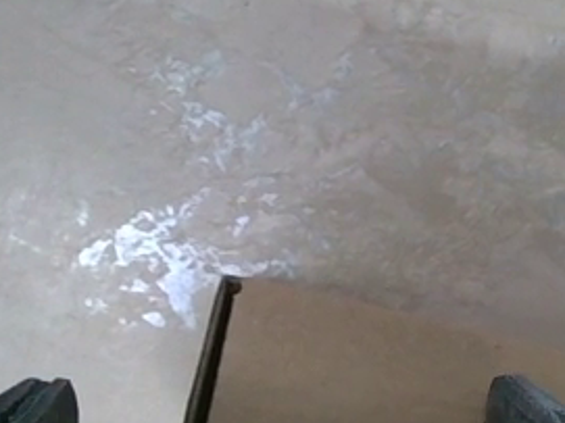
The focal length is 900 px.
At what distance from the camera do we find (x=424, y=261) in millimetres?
332

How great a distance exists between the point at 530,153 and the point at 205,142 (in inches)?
4.80

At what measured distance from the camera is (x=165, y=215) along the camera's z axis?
331 millimetres

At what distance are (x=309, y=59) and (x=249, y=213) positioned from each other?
62 millimetres

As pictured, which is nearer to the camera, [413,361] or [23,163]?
[413,361]

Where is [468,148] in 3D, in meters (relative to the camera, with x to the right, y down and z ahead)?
(0.070, -0.023, 0.335)

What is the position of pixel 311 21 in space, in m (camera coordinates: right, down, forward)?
(0.011, -0.070, 0.336)

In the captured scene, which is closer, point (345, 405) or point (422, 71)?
point (345, 405)

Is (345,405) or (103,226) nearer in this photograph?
(345,405)

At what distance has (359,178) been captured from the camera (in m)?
0.33

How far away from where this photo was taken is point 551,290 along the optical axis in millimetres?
333

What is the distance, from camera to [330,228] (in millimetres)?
332

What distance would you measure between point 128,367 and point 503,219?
5.88 inches

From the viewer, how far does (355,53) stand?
0.34 m

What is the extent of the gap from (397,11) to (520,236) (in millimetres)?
96

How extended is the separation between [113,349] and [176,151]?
76mm

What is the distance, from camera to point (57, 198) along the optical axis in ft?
1.08

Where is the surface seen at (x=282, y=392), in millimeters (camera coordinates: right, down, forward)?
(0, 30, 149)

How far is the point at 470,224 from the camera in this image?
1.094 feet

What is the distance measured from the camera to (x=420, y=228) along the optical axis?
1.092ft

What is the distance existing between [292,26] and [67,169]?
9.8 cm
